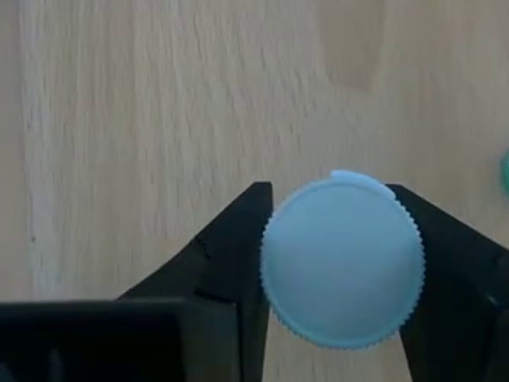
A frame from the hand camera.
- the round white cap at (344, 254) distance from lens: 8cm
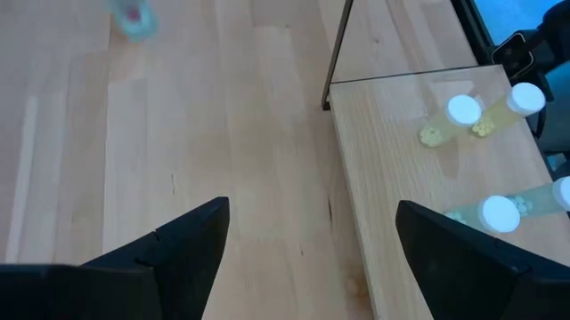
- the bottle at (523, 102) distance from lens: 23cm
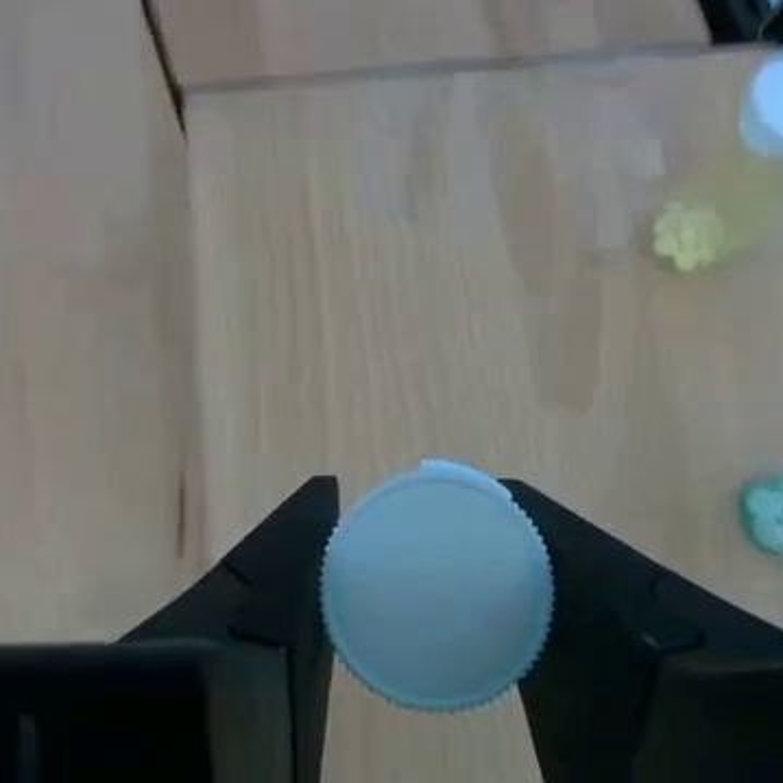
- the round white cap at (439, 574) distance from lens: 8cm
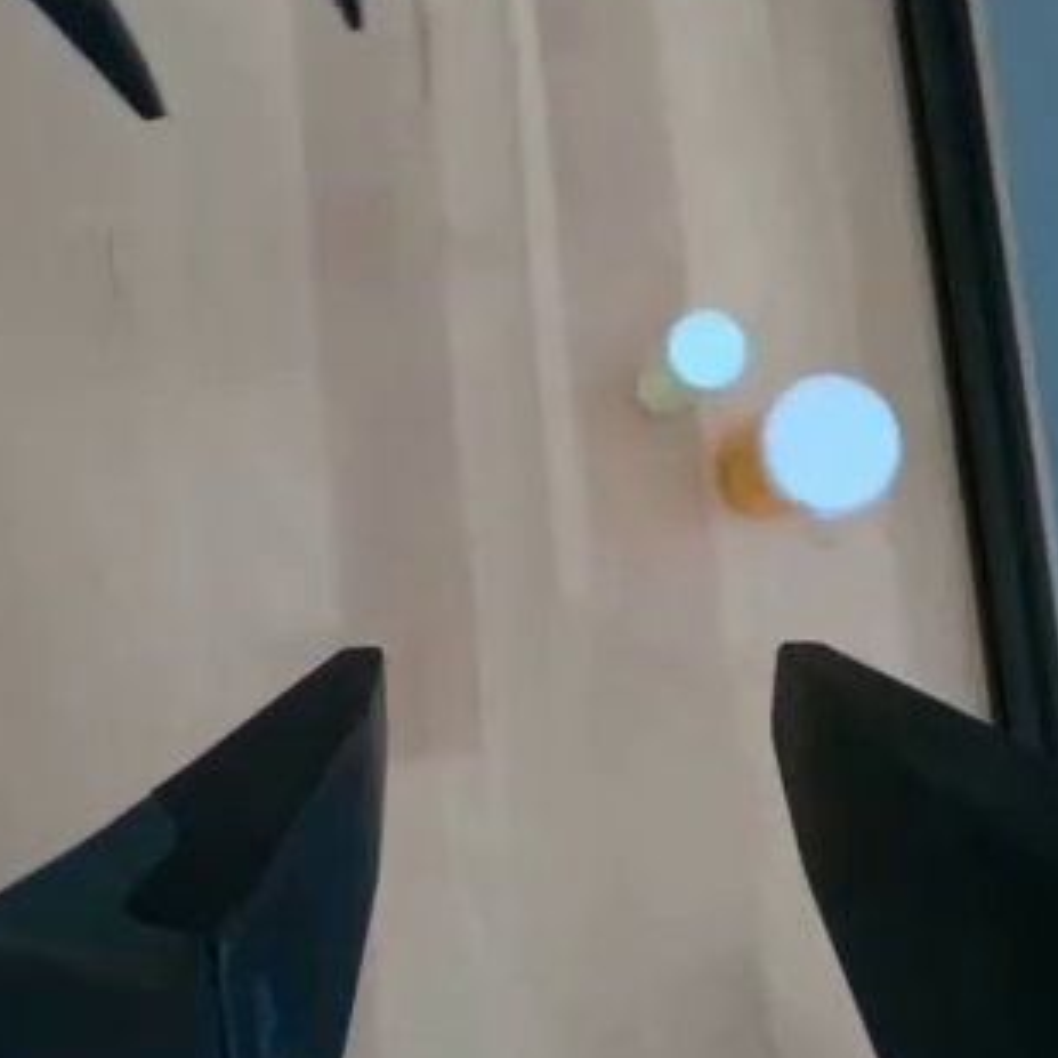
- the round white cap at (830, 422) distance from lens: 36cm
